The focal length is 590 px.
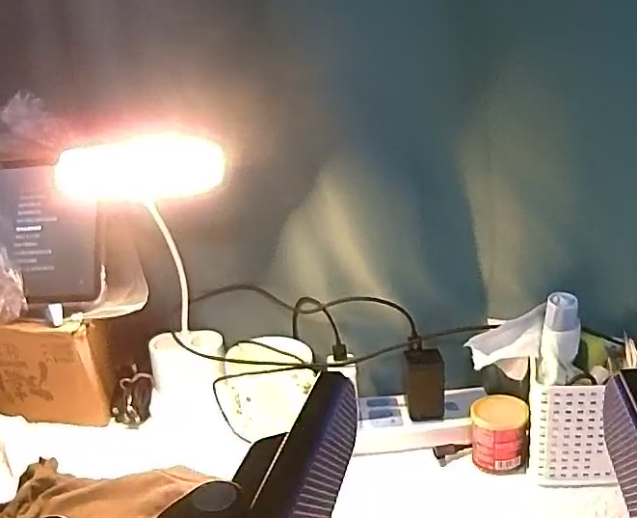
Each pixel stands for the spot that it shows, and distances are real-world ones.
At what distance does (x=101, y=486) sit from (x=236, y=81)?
40.6cm

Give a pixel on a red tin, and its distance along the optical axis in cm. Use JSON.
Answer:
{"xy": [499, 433], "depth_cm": 52.6}

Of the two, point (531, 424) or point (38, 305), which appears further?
point (38, 305)

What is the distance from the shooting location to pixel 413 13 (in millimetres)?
457

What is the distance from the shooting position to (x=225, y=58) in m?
0.56

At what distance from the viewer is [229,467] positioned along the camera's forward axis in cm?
58.8

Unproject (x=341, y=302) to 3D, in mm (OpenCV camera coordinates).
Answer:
(24, 45, 620)

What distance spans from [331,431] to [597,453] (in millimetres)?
478

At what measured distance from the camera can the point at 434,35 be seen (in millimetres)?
459

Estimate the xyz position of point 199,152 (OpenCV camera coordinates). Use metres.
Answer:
(-0.108, -0.091, 0.519)

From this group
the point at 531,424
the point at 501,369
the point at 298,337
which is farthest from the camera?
the point at 298,337

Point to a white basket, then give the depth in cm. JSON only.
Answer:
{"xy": [574, 436], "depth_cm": 48.4}

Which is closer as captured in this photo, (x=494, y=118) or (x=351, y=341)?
(x=494, y=118)

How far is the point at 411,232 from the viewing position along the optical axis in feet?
1.83

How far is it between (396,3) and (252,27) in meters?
0.14

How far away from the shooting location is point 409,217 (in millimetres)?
552

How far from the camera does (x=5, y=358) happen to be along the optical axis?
2.008 feet

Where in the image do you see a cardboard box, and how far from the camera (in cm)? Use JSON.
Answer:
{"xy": [15, 368], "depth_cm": 61.8}

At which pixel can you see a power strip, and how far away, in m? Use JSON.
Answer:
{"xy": [391, 417], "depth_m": 0.613}

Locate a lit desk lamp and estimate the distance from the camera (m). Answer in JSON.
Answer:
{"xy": [141, 171], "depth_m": 0.520}

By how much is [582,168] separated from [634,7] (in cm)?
14.4

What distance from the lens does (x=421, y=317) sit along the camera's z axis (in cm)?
59.5
